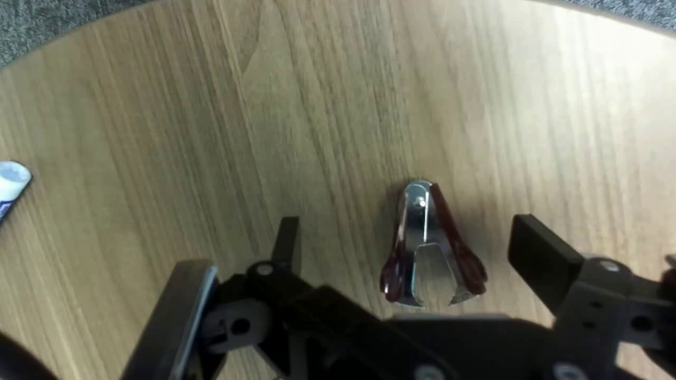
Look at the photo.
Which one is more in the foreground, the staple remover at pixel x=423, y=228 or pixel x=574, y=324? Tell me briefly. -> I'd say pixel x=574, y=324.
How far do you reckon the staple remover at pixel x=423, y=228 is from pixel x=613, y=355? Tell me briefly. -> I get 12.9 cm.
How far is pixel x=474, y=279 from me, looking through this camera? Tell me briefly. -> About 20.0 cm.
Who is nearer to the camera, pixel x=398, y=64 or pixel x=613, y=355? Tell me briefly. -> The nearer one is pixel x=613, y=355.
How far apart, point to point, are pixel x=574, y=324 and pixel x=613, y=88? Tell me briefly. -> Roughly 14.5 cm in a straight line.
What's the range from the camera to pixel x=376, y=72? Tell me briefly. -> Somewhere near 20.1 cm.
the camera and pixel x=533, y=302 more than 12 cm apart? -> Yes
Pixel x=613, y=88 is how far from the camera? Tell me briefly. -> The camera is 18.0 cm from pixel x=613, y=88.
